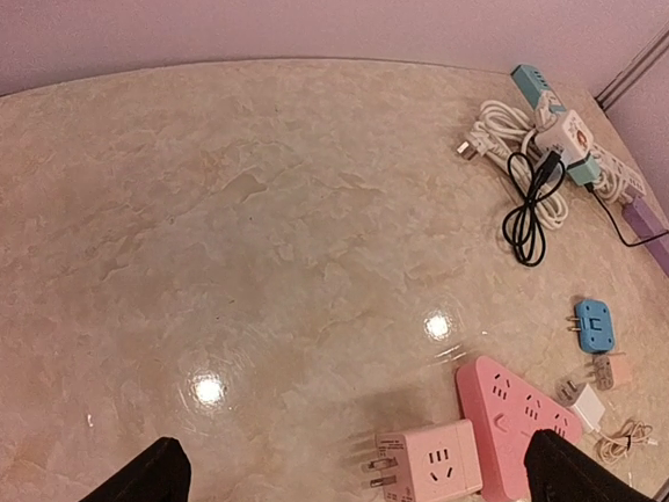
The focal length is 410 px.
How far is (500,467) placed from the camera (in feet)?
0.926

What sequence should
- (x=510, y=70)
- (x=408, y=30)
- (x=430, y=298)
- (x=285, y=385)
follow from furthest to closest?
(x=510, y=70), (x=408, y=30), (x=430, y=298), (x=285, y=385)

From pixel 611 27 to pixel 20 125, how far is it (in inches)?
36.20

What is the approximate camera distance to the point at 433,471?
257mm

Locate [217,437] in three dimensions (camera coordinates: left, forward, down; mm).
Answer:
(91, 283, 142)

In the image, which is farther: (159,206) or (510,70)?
(510,70)

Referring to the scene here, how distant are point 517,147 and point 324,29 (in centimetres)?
30.6

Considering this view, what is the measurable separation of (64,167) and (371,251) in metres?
0.320

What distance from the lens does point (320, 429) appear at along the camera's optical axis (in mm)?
307

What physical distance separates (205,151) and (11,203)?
0.209 meters

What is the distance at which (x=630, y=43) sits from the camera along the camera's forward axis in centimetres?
60.2

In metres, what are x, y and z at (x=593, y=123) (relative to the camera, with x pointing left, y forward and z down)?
(-0.511, 0.675, -0.257)

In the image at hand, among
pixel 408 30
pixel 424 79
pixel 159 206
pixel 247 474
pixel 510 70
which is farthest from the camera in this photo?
pixel 510 70

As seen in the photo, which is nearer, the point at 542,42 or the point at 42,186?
the point at 42,186

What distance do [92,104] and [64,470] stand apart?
14.29 inches

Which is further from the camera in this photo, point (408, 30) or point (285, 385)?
point (408, 30)

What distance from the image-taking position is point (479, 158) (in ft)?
1.658

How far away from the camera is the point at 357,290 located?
0.372 m

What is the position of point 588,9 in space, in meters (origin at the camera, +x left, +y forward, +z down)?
(-0.420, 0.510, -0.408)

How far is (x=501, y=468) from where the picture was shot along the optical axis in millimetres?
282

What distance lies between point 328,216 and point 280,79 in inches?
7.78

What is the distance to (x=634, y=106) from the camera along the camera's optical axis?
0.712m

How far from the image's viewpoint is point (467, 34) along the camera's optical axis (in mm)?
531
